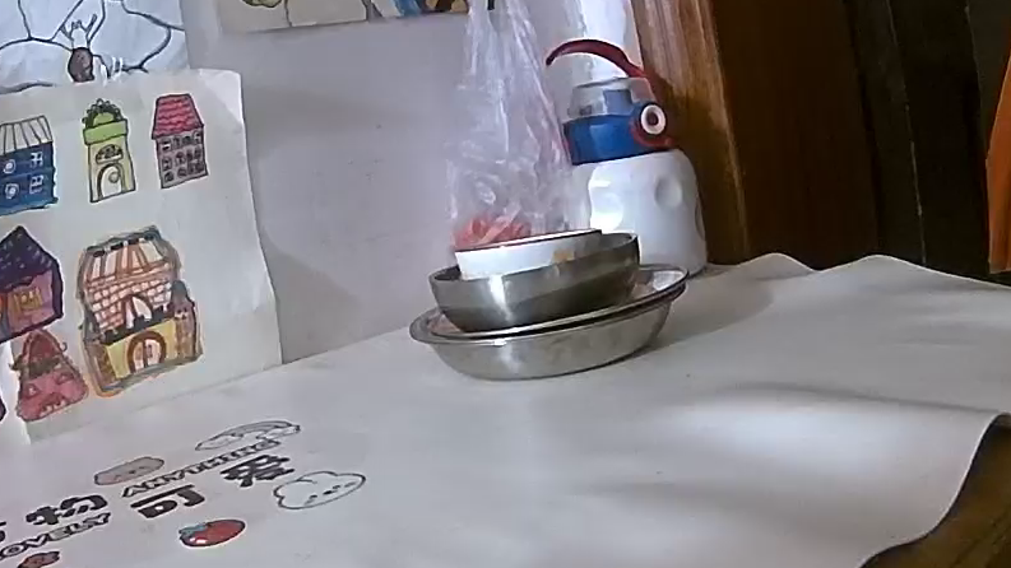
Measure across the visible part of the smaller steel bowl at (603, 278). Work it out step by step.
Real size ≈ 11.9 cm
Edges: (439, 307), (639, 266)
Size in pixels = √((639 - 439)² + (307 - 266)²) = 204 px
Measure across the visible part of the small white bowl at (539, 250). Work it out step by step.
Real size ≈ 8.7 cm
Edges: (458, 267), (603, 238)
Size in pixels = √((603 - 458)² + (267 - 238)²) = 148 px
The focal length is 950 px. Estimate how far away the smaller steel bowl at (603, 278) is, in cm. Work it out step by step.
Distance from the camera = focal length × real size / size in pixels = 950 × 11.9 / 204 = 55.4 cm
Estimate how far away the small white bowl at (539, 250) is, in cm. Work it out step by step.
Distance from the camera = focal length × real size / size in pixels = 950 × 8.7 / 148 = 55.8 cm
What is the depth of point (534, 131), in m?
0.667
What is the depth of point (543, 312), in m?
0.523
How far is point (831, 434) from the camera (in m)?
0.352
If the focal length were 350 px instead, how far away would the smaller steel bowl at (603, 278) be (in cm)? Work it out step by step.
Distance from the camera = focal length × real size / size in pixels = 350 × 11.9 / 204 = 20.4 cm
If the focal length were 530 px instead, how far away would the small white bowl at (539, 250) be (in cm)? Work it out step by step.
Distance from the camera = focal length × real size / size in pixels = 530 × 8.7 / 148 = 31.2 cm
